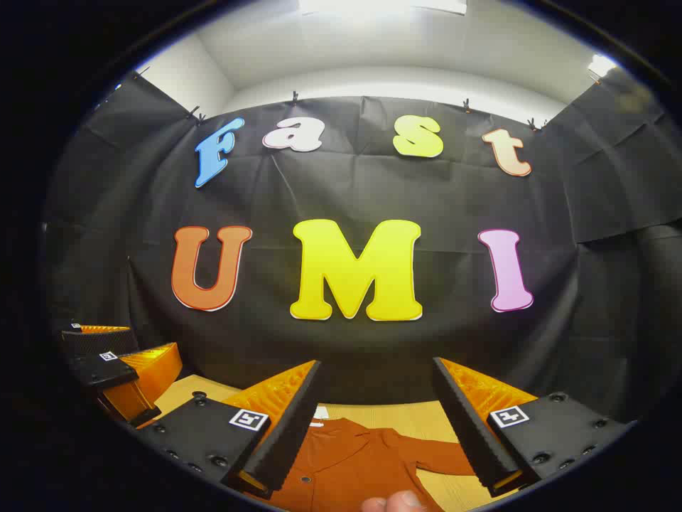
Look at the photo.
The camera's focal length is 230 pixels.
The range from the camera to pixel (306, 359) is 0.591 m.
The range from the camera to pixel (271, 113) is 0.774 m.
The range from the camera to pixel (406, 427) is 0.432 m.
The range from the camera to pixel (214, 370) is 0.612 m.
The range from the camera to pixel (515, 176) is 0.646 m.
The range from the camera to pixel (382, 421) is 0.478 m.
